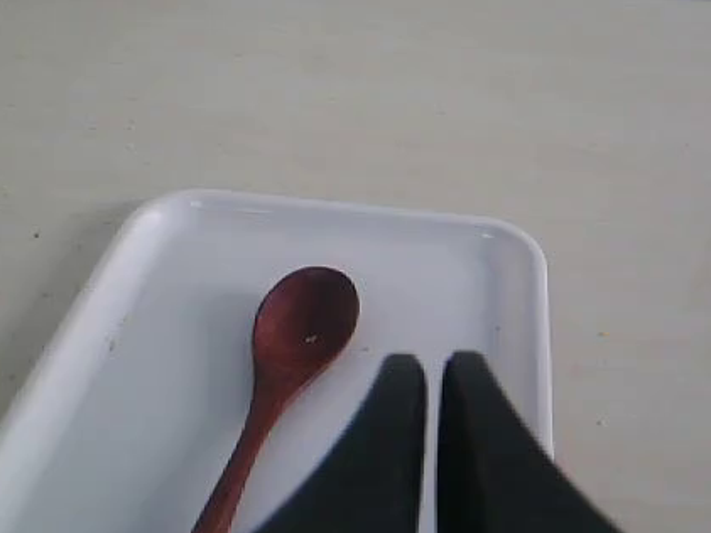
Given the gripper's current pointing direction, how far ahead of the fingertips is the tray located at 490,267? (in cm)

25.5cm

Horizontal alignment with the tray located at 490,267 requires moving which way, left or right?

Right

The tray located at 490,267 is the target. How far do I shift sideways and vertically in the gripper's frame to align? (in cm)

Right: 2.5cm, then down: 10.1cm

